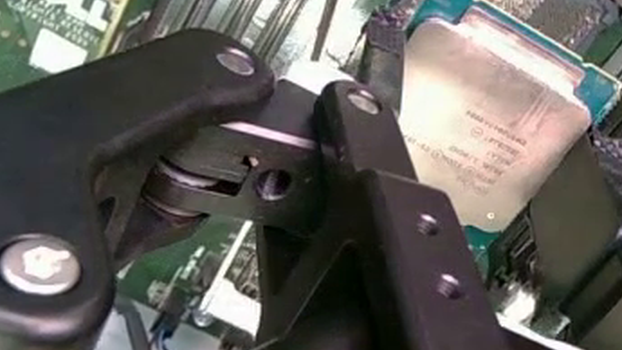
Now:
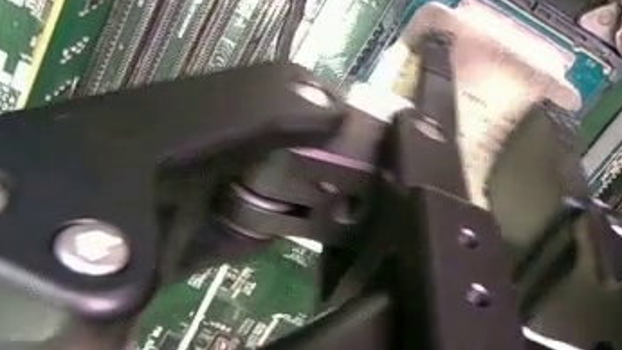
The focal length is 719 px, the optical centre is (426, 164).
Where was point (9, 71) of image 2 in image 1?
[86, 7]
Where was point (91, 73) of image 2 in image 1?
[160, 8]
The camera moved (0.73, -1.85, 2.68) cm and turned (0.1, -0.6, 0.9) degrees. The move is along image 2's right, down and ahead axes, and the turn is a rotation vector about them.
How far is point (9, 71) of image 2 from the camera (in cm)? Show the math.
Match in image 1: (86, 7)
Lens distortion: small
Corrected for the turn = (86, 7) rotated by (-0.1, 0.6, -0.9) degrees = (93, 14)
Parallax in x = 93 − 9 = 84 px
Pixels from centre = 93 − 426 = -333 px
Depth = (focal length × move right − pixels from centre × move ahead) ÷ parallax = (719 × 0.73 − (-333) × 2.68) ÷ 84 = (524.87 − (-892.44)) ÷ 84 = 1417.31 ÷ 84 = 16.9 cm
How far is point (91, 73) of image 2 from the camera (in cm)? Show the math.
Match in image 1: (160, 8)
Lens distortion: small
Corrected for the turn = (160, 8) rotated by (-0.1, 0.6, -0.9) degrees = (166, 14)
Parallax in x = 166 − 91 = 75 px
Pixels from centre = 166 − 426 = -260 px
Depth = (focal length × move right − pixels from centre × move ahead) ÷ parallax = (719 × 0.73 − (-260) × 2.68) ÷ 75 = (524.87 − (-696.8)) ÷ 75 = 1221.67 ÷ 75 = 16.3 cm
